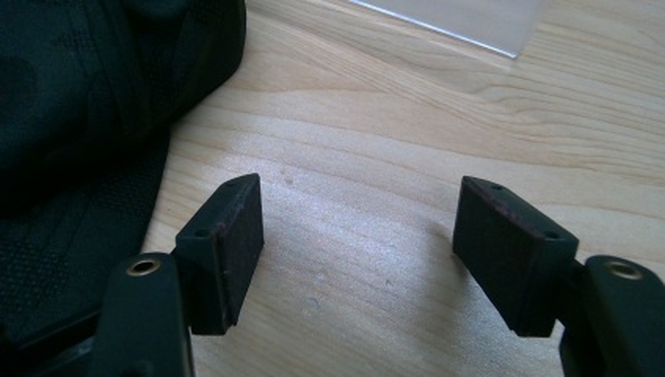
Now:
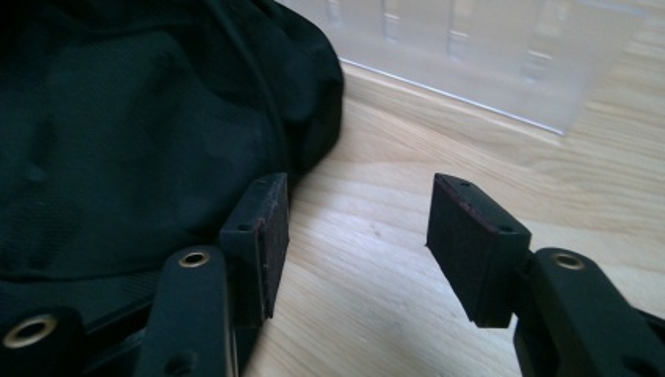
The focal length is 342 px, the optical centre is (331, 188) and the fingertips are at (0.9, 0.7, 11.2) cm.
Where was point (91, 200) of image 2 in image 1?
out of view
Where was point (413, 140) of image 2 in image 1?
[338, 64]
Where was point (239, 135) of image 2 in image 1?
[45, 24]
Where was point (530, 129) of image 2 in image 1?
[478, 52]
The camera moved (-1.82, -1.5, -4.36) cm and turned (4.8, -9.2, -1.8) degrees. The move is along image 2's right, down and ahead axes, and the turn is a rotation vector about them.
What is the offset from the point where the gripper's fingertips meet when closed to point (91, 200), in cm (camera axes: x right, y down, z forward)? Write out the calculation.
Match in image 1: out of view, so can't triangulate
Estimated depth ≈ 14.3 cm
Right of the camera = (x − centre x) × depth ÷ focal length = (91 − 331) × 14.3 ÷ 342 = -10.0 cm
Down from the camera = (y − centre y) × depth ÷ focal length = (200 − 188) × 14.3 ÷ 342 = 0.5 cm
From the fingertips = (right, down, depth) − fingertips = (-10.0, 0.5, 14.3) − (0.9, 0.7, 11.2) = (-10.9, -0.2, 3.1) cm
Would closing now pinch that exact spot? no
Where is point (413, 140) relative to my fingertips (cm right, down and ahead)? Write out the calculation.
Match in image 1: (338, 64)
Lens distortion: small
Without the rotation = (338, 64) rotated by (-4.8, 9.2, 1.8) degrees = (396, 95)
Parallax in y = 95 − 140 = -45 px
Pixels from centre = 95 − 188 = -93 px
Depth = (focal length × move down − pixels from centre × move ahead) ÷ parallax = (342 × (-1.5) − (-93) × (-4.36)) ÷ (-45) = (-513 − 405.48) ÷ (-45) = -918.48 ÷ (-45) = 20.4 cm
Right of the camera = (x − centre x) × depth ÷ focal length = (413 − 331) × 20.4 ÷ 342 = 4.9 cm
Down from the camera = (y − centre y) × depth ÷ focal length = (140 − 188) × 20.4 ÷ 342 = -2.9 cm
From the fingertips = (right, down, depth) − fingertips = (4.9, -2.9, 20.4) − (0.9, 0.7, 11.2) = (4.0, -3.6, 9.2) cm
Would closing now pinch that exact spot? no
